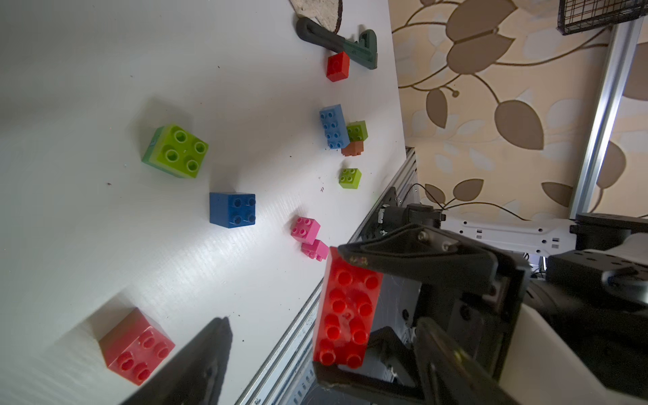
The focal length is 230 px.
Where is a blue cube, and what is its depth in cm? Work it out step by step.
Location: (232, 210)
Edge pixels: (209, 210), (255, 210)
Apparent span = 255 - 209 = 46 px
Real span: about 4.8 cm
Distance from the camera = focal length * real span / apparent span = 230 * 4.8 / 46 = 24.0 cm
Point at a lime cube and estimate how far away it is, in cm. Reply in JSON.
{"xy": [175, 150], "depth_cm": 17.8}
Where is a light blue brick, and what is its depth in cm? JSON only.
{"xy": [333, 126], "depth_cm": 37.0}
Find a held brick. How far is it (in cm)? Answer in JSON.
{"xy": [347, 312], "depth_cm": 13.9}
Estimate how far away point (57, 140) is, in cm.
15.8
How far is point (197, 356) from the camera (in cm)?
7.2
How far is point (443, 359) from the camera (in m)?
0.073
